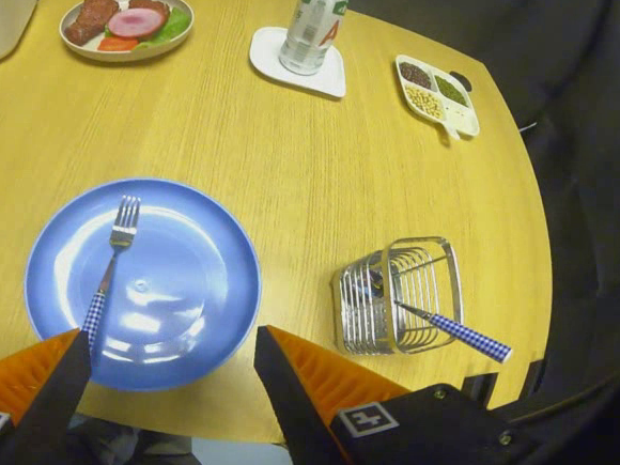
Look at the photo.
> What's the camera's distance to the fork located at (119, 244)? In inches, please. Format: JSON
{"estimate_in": 10.7}
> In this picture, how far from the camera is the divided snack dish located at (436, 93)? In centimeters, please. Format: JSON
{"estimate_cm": 49.6}
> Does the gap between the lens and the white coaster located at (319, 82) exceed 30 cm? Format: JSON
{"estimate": true}
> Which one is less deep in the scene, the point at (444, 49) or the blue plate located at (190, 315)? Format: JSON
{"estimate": "blue plate located at (190, 315)"}
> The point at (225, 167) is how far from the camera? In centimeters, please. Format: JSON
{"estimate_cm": 34.6}
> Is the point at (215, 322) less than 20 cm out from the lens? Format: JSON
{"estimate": false}
